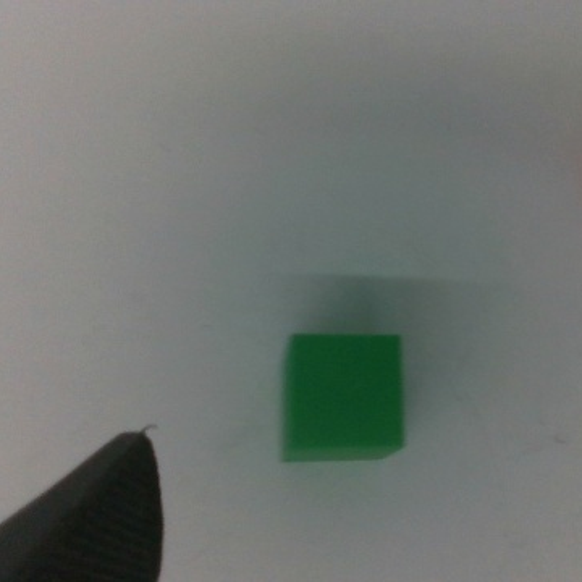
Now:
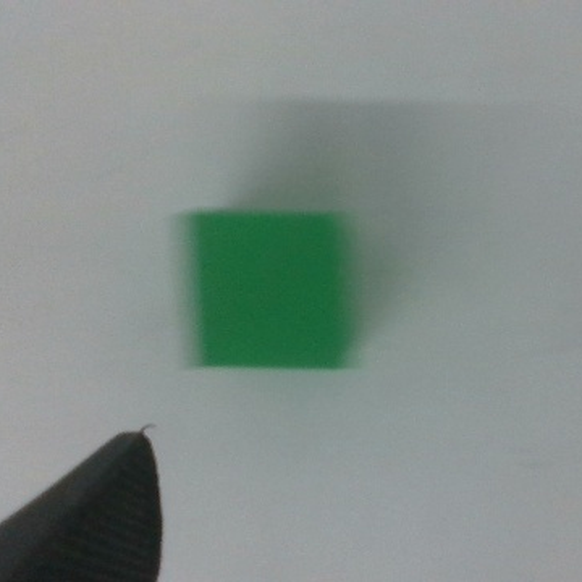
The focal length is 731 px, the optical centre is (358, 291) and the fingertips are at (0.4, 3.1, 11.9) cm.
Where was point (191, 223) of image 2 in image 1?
[290, 342]
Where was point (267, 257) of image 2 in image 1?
[345, 365]
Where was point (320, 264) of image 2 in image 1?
[383, 369]
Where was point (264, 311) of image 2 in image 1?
[341, 404]
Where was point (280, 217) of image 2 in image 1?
[354, 337]
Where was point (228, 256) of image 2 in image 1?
[315, 365]
